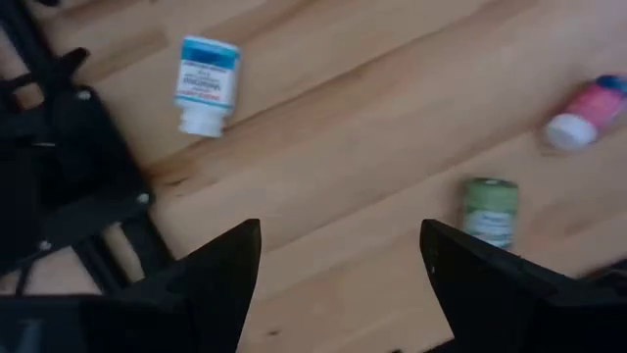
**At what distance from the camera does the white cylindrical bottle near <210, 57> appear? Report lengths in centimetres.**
Looks like 27.4cm.

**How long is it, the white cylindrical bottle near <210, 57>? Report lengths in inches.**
around 3.2in

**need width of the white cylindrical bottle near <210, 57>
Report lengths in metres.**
Close to 0.049m.

